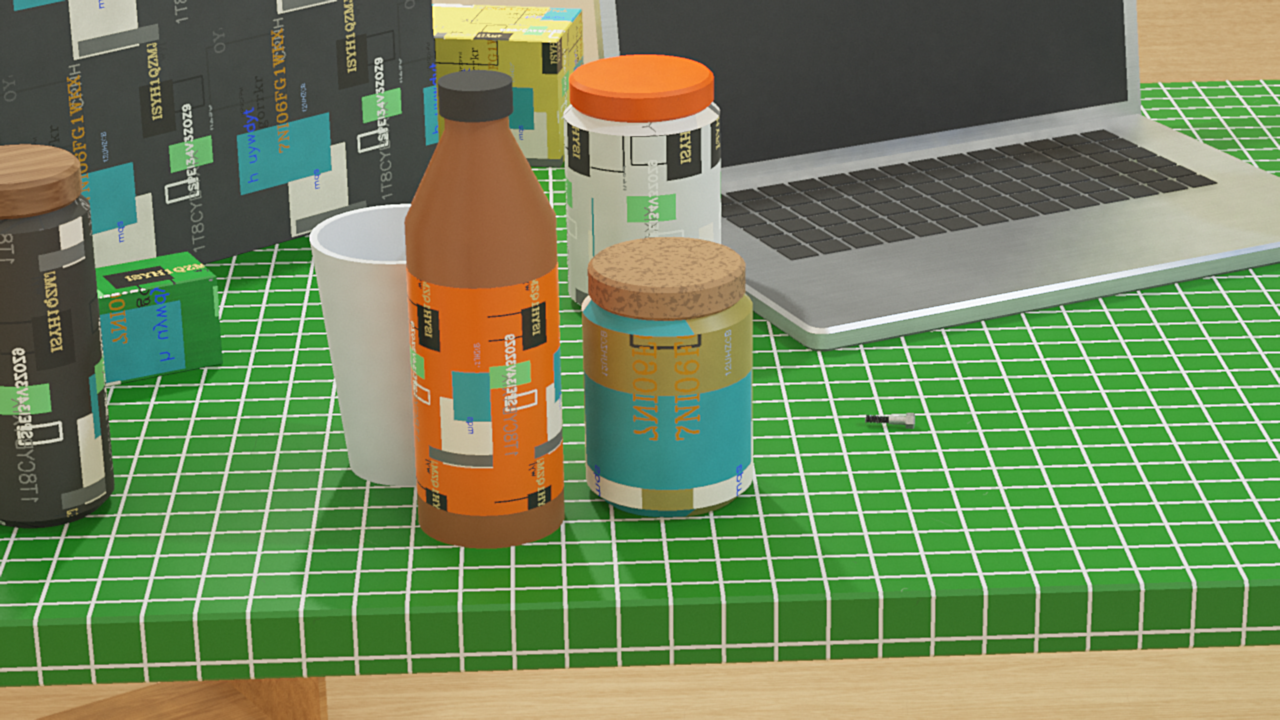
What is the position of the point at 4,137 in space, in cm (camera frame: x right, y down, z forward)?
(-31.2, -10.9, 147.7)

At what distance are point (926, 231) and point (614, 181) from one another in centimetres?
19.8

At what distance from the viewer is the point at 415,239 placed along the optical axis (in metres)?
1.212

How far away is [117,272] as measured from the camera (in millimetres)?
1435

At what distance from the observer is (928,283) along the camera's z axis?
59.07 inches

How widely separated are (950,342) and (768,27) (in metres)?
0.270

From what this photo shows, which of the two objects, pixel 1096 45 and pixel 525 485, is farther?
pixel 1096 45

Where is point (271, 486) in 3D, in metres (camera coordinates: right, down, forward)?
(-0.161, 0.055, 1.311)

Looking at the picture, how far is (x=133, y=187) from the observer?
5.040 ft

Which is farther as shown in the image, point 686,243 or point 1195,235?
point 1195,235

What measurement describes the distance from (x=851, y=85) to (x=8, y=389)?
59.8cm

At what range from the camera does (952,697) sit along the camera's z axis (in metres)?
2.926

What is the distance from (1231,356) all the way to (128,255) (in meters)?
0.559

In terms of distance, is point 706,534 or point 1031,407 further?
point 1031,407

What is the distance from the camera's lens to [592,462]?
1281 millimetres

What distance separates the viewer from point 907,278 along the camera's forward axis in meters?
1.508

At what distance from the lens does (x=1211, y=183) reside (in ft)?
5.370
